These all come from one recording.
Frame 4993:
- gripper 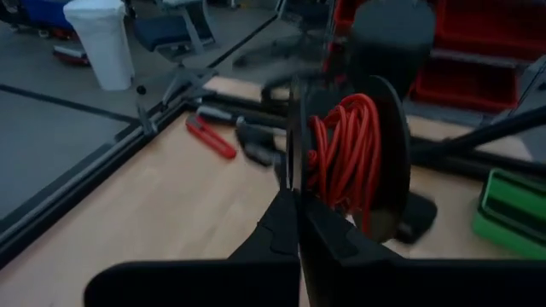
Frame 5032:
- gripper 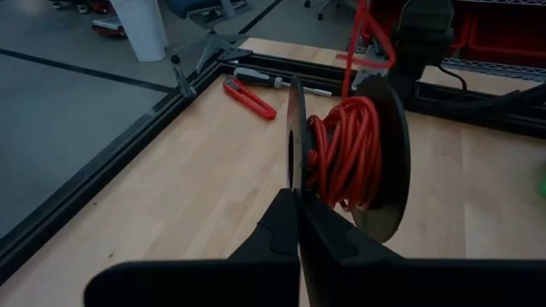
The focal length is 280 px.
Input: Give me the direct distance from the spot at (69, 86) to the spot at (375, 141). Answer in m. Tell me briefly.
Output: Best guess: 2.62 metres.
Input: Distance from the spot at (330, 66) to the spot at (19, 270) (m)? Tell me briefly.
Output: Roughly 0.57 metres in a straight line.
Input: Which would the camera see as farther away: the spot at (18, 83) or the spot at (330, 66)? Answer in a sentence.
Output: The spot at (18, 83) is the farther one.
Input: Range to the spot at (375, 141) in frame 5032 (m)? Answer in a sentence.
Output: The camera is 0.11 metres from the spot at (375, 141) in frame 5032.
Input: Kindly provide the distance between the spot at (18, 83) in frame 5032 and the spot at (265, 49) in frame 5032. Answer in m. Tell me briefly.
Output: approx 2.53 metres
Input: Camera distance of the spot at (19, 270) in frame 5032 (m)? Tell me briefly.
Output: Depth: 0.32 metres.
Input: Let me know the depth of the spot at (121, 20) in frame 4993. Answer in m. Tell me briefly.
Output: Looks like 2.04 metres.
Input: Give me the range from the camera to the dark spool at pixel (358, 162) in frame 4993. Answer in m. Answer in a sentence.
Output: The depth is 0.11 metres.
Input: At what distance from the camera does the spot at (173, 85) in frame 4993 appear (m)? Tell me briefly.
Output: 2.18 metres.
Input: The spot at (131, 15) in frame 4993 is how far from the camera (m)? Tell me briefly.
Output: 3.23 metres or so.
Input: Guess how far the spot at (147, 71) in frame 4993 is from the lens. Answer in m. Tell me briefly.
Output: Looks like 2.52 metres.
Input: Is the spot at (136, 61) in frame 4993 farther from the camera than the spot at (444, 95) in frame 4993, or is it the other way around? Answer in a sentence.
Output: That's the spot at (136, 61) in frame 4993.
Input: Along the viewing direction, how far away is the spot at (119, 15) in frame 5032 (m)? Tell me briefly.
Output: 2.07 metres from the camera.
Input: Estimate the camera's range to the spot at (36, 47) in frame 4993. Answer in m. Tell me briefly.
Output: Looks like 2.87 metres.
